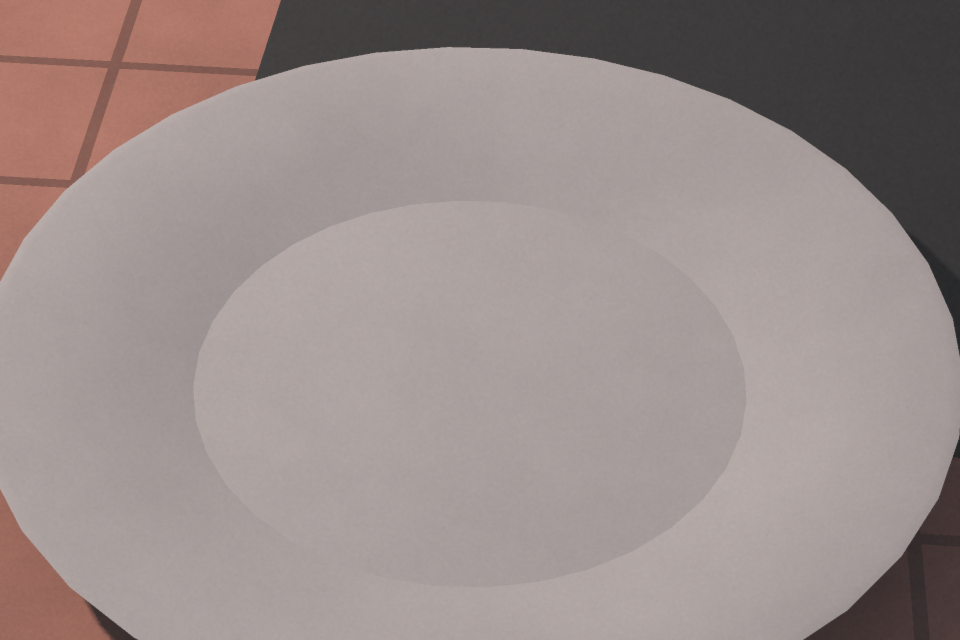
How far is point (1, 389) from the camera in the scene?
0.55 m

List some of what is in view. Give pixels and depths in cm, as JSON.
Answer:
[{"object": "plate", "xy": [472, 364], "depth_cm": 57.5}]

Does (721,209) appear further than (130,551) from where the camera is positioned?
Yes

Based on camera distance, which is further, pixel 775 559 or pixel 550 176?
pixel 550 176

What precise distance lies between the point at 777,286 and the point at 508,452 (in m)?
0.09

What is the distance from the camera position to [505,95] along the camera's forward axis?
64.1cm

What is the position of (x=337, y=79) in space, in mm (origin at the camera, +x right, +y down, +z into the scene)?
(-41, -69, 641)

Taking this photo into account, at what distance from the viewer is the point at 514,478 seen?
0.55 meters

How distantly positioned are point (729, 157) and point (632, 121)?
3.1 centimetres

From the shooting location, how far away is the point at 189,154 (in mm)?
618

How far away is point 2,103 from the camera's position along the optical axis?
66.1cm

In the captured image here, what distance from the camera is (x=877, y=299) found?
0.58 metres

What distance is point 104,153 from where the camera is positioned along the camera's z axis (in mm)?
644

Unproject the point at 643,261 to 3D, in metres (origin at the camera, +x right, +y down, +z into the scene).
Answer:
(0.044, -0.016, 0.605)

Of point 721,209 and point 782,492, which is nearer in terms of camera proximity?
point 782,492

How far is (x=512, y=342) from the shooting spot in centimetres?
58.1

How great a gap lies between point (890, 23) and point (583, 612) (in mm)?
266

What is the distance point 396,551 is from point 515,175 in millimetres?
141
